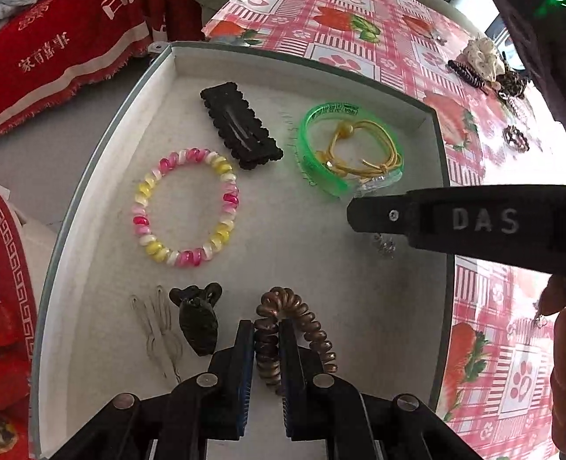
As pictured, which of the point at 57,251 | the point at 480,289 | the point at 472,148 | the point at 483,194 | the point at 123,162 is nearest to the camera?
the point at 483,194

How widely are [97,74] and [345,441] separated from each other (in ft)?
3.543

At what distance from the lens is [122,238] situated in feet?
0.447

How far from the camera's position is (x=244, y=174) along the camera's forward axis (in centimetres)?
16.0

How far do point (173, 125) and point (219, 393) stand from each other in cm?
16.6

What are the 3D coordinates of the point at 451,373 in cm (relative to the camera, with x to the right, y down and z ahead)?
(12.5, 9.9, 14.9)

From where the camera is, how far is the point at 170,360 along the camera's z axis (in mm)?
120

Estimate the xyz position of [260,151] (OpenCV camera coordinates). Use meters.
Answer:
(-0.013, -0.047, 0.157)

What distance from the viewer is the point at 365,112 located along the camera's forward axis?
18.1 cm

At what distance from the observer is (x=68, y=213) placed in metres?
0.107

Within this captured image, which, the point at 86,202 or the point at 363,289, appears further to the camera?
the point at 363,289

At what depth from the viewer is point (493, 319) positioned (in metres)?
0.167

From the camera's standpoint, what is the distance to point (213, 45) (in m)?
0.162

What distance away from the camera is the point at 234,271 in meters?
0.141

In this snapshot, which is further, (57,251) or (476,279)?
(476,279)

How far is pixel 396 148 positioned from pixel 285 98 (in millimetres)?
87

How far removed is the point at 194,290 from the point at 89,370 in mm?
84
